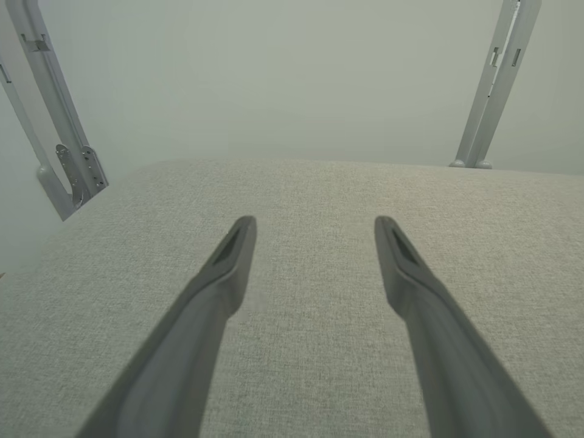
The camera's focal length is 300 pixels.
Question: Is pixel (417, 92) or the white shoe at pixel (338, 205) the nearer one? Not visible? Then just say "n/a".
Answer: n/a

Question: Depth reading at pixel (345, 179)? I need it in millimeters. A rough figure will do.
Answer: 387 mm

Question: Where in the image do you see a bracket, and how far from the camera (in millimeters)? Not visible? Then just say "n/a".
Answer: (62, 159), 803 mm

